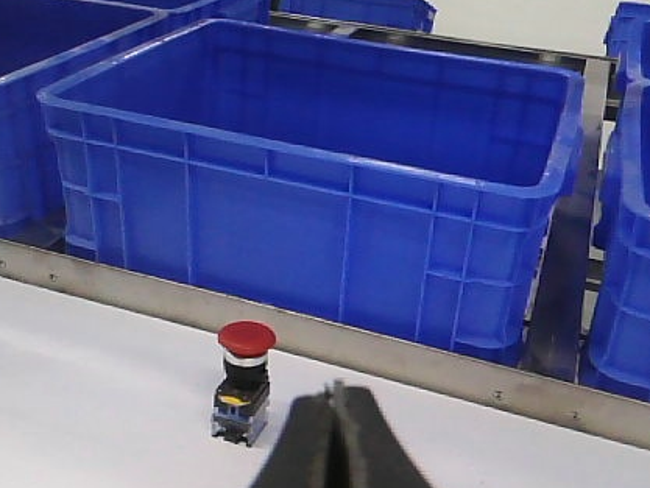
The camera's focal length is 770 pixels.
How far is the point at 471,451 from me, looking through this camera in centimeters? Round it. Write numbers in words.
Fifty-four centimetres.

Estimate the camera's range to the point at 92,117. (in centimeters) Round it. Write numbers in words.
Sixty-two centimetres.

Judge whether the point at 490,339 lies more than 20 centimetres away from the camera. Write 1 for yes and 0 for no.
1

